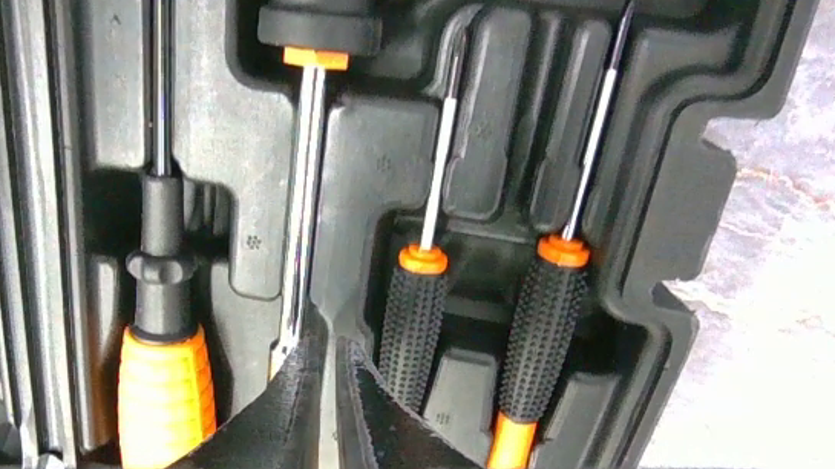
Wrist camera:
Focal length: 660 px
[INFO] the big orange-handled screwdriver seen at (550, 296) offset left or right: 4.9cm to the right
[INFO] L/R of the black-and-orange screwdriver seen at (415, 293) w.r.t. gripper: right
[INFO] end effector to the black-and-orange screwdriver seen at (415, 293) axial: 1.1cm
